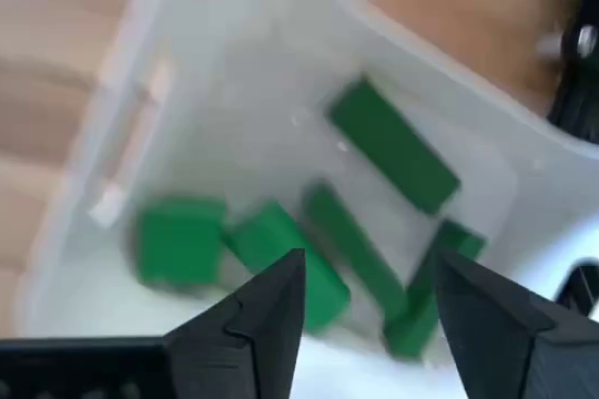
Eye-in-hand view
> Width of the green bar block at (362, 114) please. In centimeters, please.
2.6
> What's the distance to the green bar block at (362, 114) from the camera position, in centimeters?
17.9
